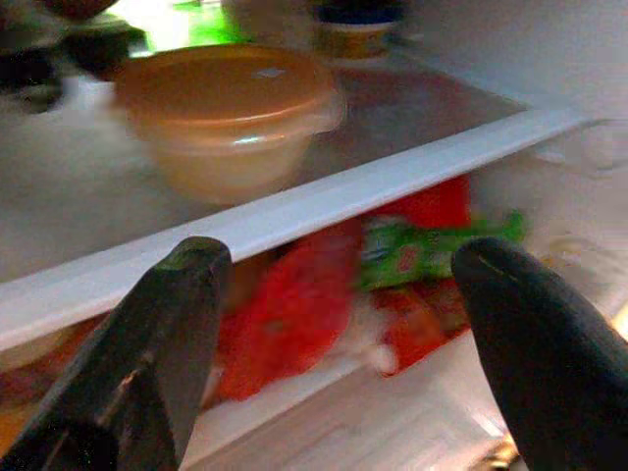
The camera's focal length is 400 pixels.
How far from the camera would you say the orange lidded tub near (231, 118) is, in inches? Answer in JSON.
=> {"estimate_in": 7.2}
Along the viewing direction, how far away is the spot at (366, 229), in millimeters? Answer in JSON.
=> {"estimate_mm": 326}
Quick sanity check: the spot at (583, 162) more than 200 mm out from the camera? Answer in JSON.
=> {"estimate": true}
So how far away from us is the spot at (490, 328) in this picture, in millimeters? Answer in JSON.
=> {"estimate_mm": 84}
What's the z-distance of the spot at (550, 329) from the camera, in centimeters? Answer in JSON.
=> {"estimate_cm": 6.4}
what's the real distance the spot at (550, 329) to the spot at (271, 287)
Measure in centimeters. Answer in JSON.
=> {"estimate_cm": 25.1}
